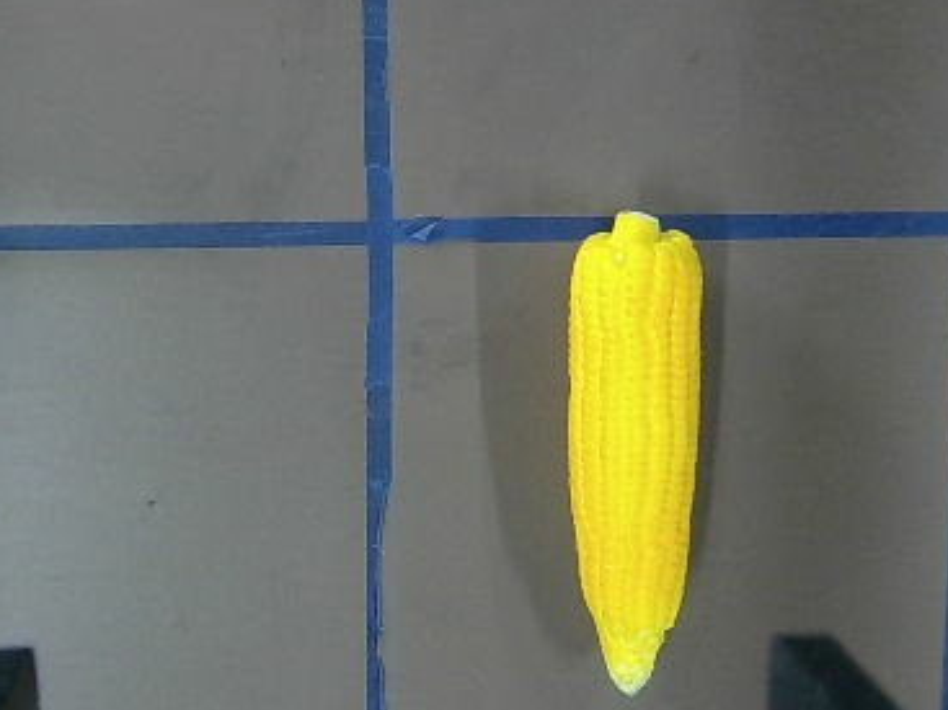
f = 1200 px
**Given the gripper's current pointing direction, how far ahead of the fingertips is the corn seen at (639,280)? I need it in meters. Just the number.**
0.274

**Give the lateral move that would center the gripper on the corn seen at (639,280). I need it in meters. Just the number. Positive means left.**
-0.104

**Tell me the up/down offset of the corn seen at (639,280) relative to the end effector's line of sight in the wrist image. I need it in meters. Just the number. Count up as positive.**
0.015

